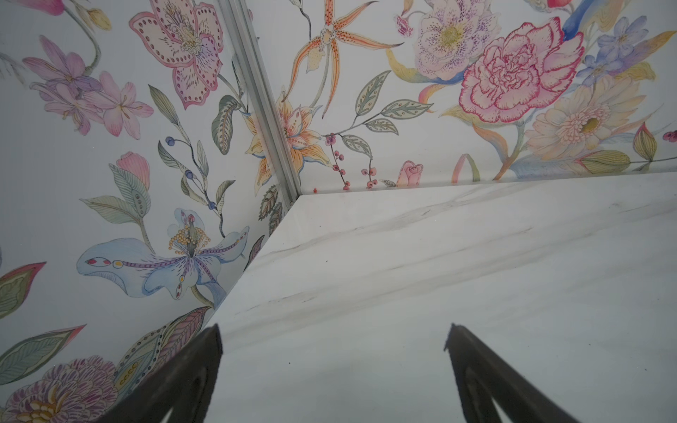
Operator: ok so the spot at pixel 552,250 and the spot at pixel 517,169, which one is further away from the camera in this shot
Robot: spot at pixel 517,169
Operator: Please tell me the depth of the spot at pixel 180,306 as seen from the camera. In centimetres, please. No need to be exact.
Robot: 33
Operator: Estimate the true distance between the spot at pixel 257,214 and the spot at pixel 517,169. In centimetres, please. No need to be exact.
Robot: 51
Operator: What distance is the spot at pixel 394,308 from the camera at, in centimetres? No need to be exact.
Robot: 26
